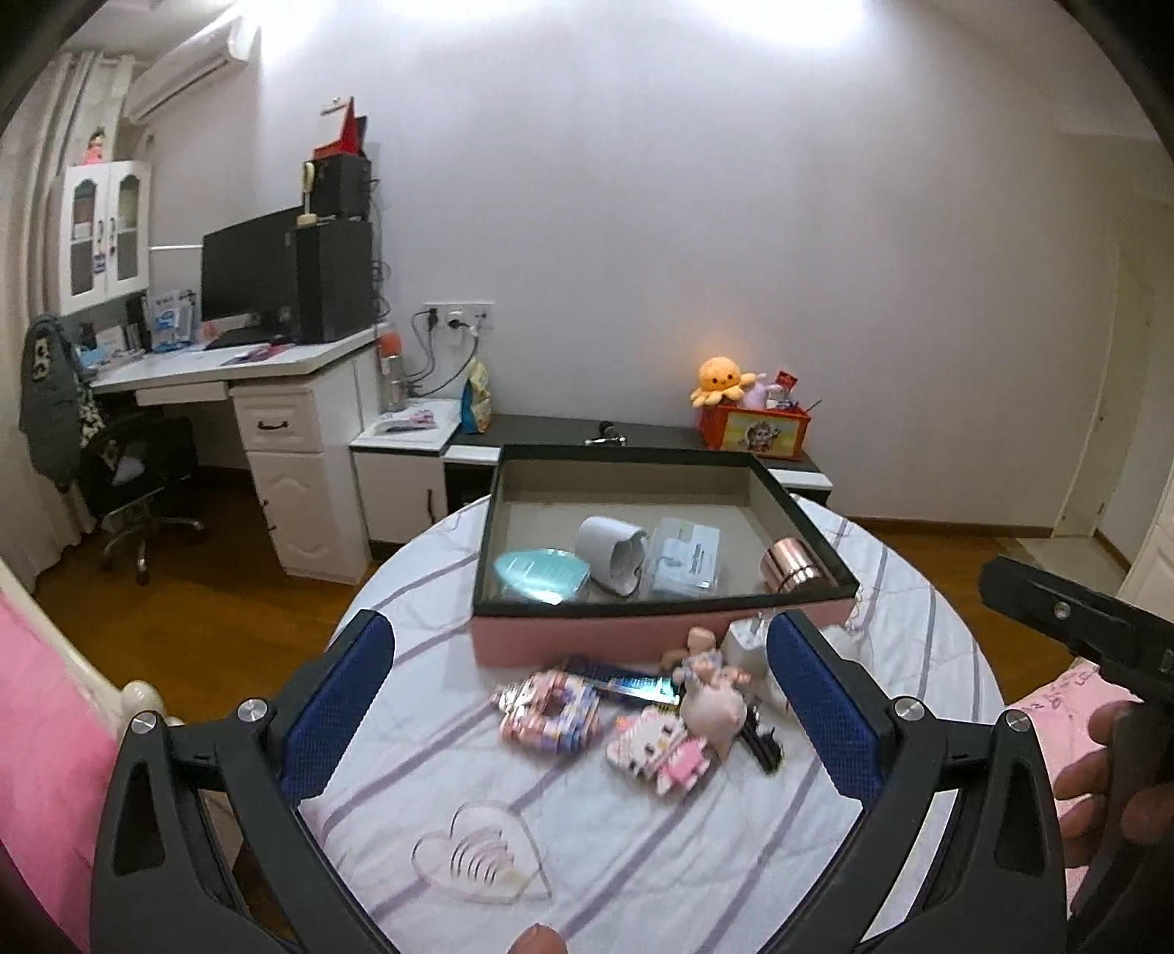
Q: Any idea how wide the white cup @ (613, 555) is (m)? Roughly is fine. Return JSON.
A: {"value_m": 0.06}
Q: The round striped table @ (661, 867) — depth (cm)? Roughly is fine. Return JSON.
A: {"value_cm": 16}
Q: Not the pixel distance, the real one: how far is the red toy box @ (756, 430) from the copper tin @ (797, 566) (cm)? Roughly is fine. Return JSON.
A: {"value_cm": 111}
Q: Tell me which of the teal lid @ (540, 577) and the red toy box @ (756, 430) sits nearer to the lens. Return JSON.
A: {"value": "teal lid"}
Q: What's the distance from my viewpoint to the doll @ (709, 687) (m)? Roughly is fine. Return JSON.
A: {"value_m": 0.24}
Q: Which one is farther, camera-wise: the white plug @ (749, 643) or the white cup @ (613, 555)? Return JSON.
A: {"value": "white cup"}
